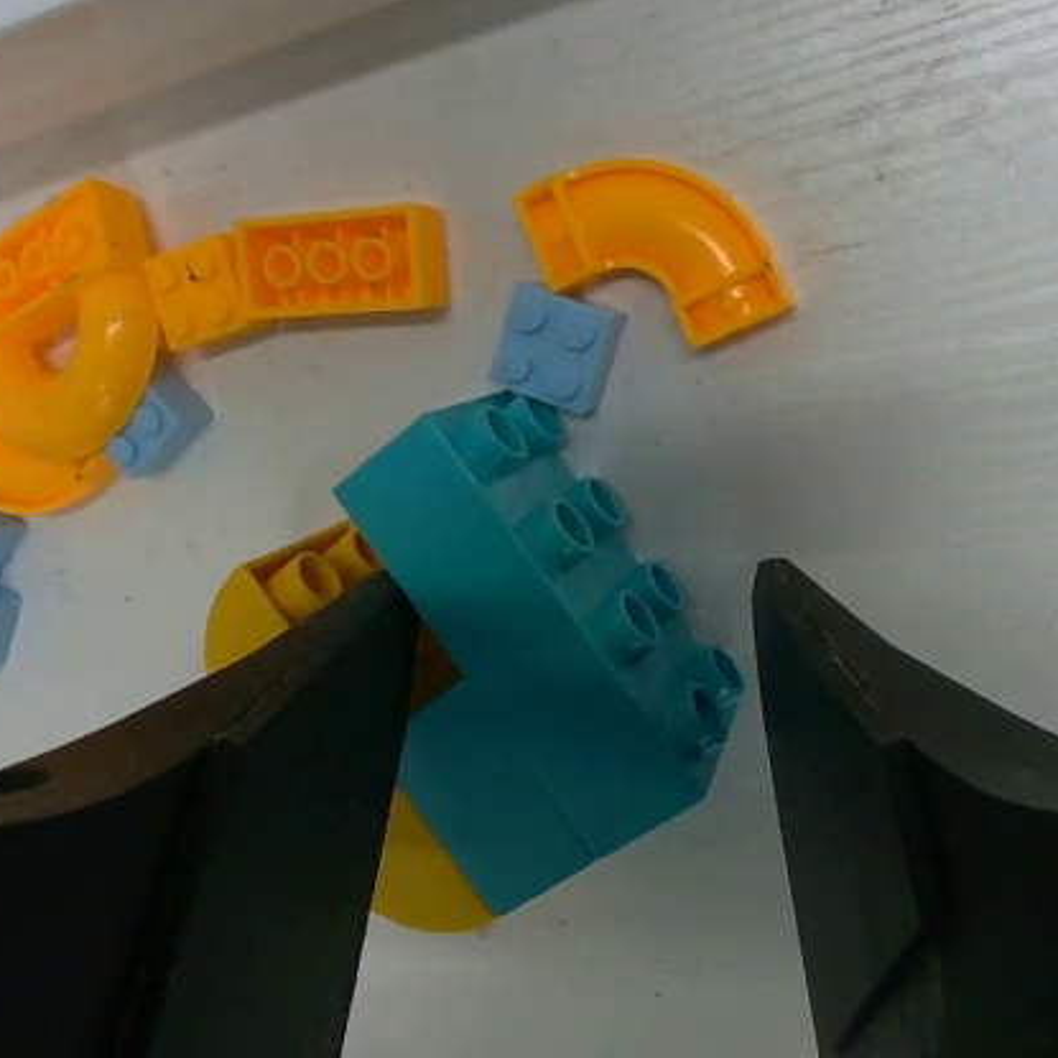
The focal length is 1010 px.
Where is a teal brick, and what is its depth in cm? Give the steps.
Position in the image: (551, 651)
Opposite edges: (417, 420), (682, 807)
Size in the image = √((682 - 417)² + (807 - 420)²) = 469 px
Actual size ≈ 6.2 cm
Depth = focal length × actual size / size in the image = 1010 × 6.2 / 469 = 13.4 cm
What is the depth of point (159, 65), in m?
0.158
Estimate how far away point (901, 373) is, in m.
0.148
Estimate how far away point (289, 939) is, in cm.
9.3
